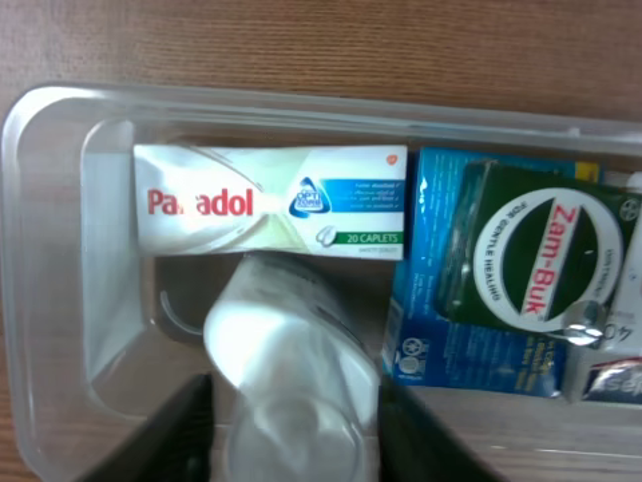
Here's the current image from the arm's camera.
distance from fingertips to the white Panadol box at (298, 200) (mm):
105
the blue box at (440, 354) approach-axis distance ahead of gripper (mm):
85
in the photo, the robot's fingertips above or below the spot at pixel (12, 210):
below
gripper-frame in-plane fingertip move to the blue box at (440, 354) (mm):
right: 66, down: 62
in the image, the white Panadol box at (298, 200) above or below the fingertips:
above
